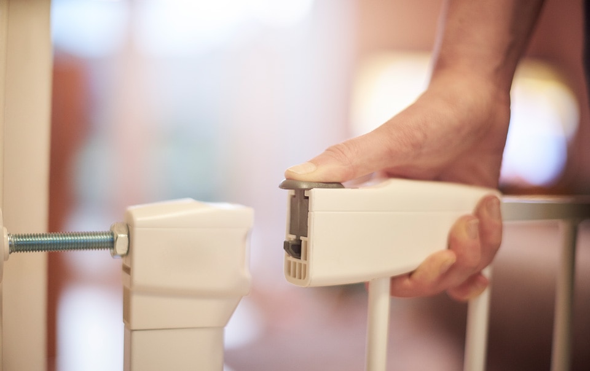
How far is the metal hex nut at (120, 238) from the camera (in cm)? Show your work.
Edge pixels: (119, 222), (120, 257)
Real size: about 2.3 cm
Size in pixels = sqrt((120 - 119)^2 + (257 - 222)^2) = 35 px
Focal length: about 510 px
Depth = focal length * real size / size in pixels = 510 * 2.3 / 35 = 33.5 cm
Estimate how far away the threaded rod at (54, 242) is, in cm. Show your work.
Edge pixels: (8, 243), (114, 239)
Real size: about 6.6 cm
Size in pixels = sqrt((114 - 8)^2 + (243 - 239)^2) = 106 px
Depth = focal length * real size / size in pixels = 510 * 6.6 / 106 = 31.8 cm
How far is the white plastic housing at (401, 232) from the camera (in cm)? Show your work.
Edge pixels: (289, 195), (495, 192)
Real size: about 14.6 cm
Size in pixels = sqrt((495 - 289)^2 + (195 - 192)^2) = 206 px
Depth = focal length * real size / size in pixels = 510 * 14.6 / 206 = 36.1 cm
